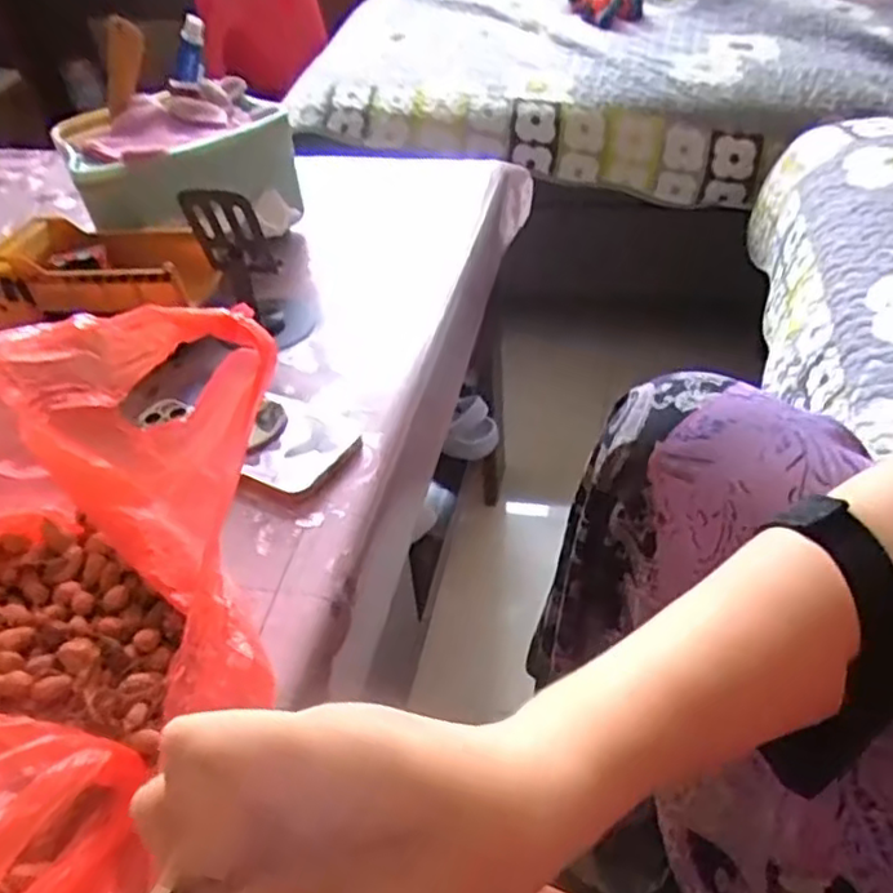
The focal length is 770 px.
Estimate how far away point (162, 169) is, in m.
0.70
